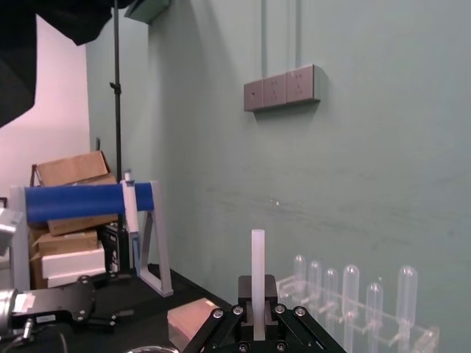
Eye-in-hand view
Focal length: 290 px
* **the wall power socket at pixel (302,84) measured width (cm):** 8.5
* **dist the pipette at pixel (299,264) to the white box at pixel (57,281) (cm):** 164.5
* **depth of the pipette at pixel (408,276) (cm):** 24.4
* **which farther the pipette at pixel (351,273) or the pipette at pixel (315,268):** pipette at pixel (315,268)
